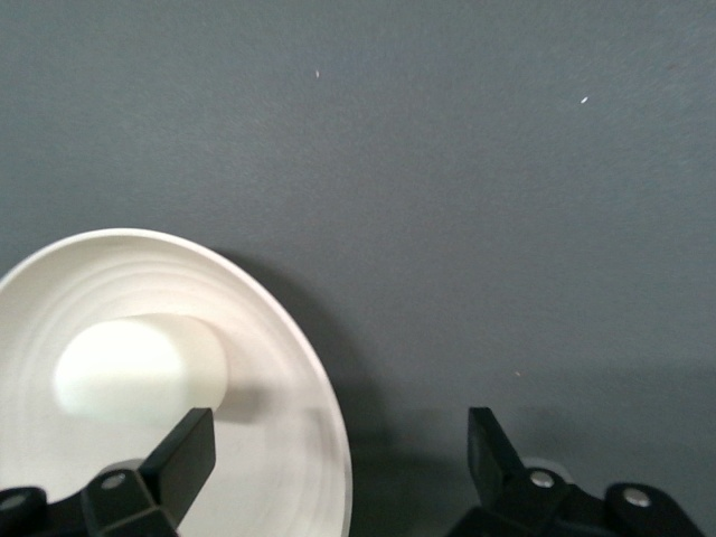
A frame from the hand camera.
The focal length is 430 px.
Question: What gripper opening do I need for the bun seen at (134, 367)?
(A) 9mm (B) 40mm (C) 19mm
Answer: (B) 40mm

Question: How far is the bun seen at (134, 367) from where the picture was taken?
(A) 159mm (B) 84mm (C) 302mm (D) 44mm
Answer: (A) 159mm

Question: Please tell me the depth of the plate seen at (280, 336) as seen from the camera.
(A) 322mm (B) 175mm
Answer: (B) 175mm

